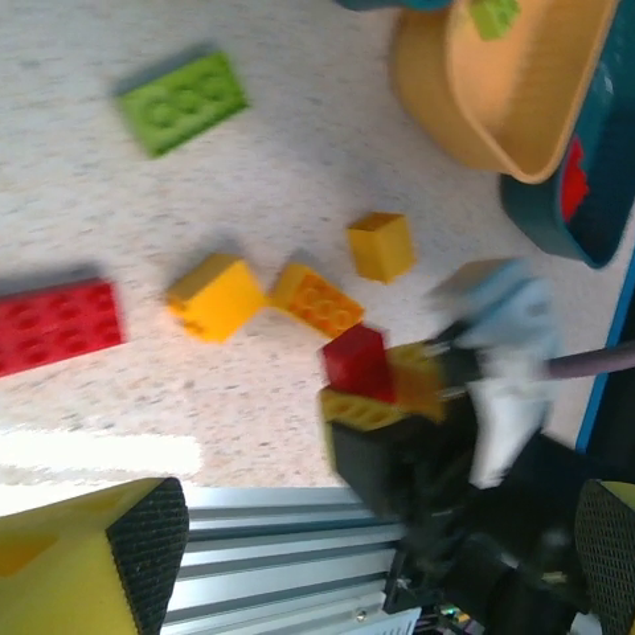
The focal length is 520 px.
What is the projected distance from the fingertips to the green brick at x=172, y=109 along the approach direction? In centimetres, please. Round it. 21 centimetres
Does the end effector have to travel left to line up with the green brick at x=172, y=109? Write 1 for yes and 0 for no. 1
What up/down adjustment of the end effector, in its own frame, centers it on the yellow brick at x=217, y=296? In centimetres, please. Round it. down by 4 centimetres
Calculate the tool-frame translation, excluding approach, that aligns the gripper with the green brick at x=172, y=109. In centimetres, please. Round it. left by 11 centimetres, up by 5 centimetres
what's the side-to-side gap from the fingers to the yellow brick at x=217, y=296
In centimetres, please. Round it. left by 9 centimetres
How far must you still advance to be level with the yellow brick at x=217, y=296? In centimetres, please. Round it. 18 centimetres
